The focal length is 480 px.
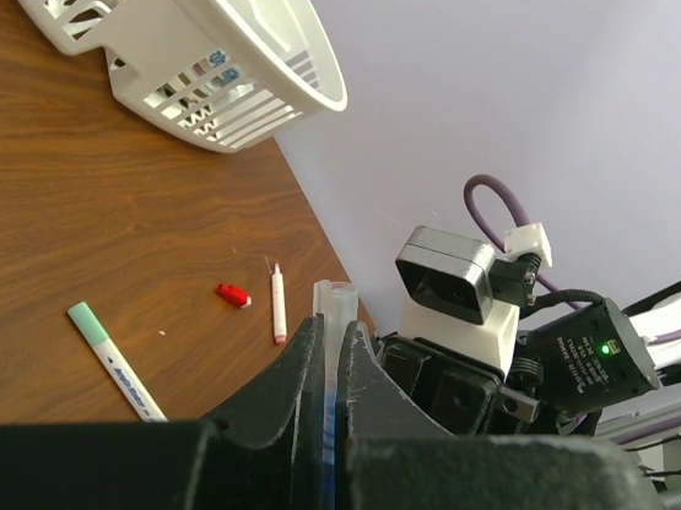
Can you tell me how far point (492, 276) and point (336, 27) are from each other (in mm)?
708

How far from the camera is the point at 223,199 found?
0.573m

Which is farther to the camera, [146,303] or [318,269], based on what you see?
[318,269]

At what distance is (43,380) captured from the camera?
29.4 centimetres

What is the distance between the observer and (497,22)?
714 millimetres

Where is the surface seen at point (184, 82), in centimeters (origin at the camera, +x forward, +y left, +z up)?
(45.6, 14.7, 16.3)

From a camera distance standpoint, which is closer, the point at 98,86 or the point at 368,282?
the point at 98,86

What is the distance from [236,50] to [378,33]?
0.427m

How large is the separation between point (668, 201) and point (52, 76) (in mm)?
779

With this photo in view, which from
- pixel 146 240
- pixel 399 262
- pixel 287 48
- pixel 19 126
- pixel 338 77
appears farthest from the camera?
pixel 287 48

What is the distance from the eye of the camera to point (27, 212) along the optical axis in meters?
0.337

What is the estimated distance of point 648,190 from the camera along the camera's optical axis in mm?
684

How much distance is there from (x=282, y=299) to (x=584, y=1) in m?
0.601

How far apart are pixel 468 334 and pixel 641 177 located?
61.0 cm

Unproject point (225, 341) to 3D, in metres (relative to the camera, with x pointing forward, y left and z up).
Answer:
(0.456, 0.108, -0.082)

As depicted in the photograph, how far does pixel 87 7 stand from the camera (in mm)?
433

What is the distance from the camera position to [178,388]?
38.3cm

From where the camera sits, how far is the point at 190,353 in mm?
411

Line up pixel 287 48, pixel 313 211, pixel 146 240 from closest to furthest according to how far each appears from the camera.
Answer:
pixel 146 240
pixel 287 48
pixel 313 211

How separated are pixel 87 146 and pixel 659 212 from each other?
2.433 feet

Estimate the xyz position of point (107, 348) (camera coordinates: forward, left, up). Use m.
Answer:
(0.332, 0.159, -0.064)

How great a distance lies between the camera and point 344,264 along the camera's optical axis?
867mm

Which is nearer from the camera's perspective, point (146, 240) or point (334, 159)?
point (146, 240)
